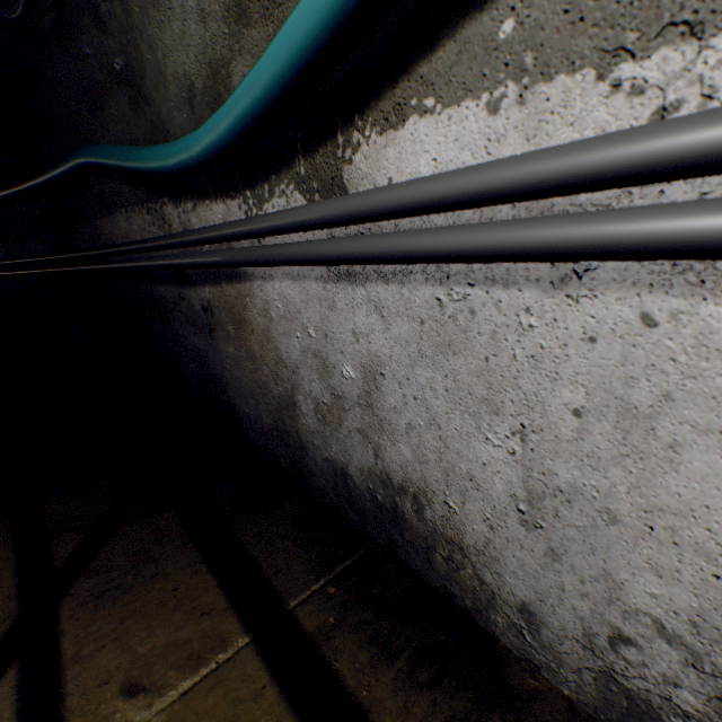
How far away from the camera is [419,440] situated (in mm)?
1024

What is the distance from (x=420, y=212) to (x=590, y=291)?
33 centimetres

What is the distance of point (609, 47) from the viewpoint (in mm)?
495

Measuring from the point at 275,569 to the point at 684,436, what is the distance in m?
1.24

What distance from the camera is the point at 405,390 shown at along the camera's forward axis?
1.01 metres

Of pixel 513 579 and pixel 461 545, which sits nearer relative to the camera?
pixel 513 579

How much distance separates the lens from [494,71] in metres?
0.61

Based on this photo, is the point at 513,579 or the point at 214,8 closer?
the point at 513,579

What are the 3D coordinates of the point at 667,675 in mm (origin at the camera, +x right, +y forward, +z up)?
(573, 675, -587)

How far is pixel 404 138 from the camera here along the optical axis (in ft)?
2.56

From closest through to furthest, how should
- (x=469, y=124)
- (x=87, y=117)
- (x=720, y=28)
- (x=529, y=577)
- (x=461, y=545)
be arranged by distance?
1. (x=720, y=28)
2. (x=469, y=124)
3. (x=529, y=577)
4. (x=461, y=545)
5. (x=87, y=117)

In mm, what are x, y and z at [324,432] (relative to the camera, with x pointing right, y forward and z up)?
(-143, 1407, -279)

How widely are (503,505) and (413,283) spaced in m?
0.57

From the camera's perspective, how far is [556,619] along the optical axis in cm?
83

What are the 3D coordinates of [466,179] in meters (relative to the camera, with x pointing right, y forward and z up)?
(0.18, 0.60, 0.30)

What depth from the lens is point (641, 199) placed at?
1.69ft

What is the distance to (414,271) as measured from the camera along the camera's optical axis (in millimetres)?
866

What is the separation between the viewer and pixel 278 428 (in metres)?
1.69

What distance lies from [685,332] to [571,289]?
0.17 metres

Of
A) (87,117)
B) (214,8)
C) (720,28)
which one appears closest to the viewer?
(720,28)

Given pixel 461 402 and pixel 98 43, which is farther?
pixel 98 43

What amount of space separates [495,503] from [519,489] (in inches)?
3.6

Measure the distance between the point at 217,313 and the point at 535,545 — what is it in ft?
5.38
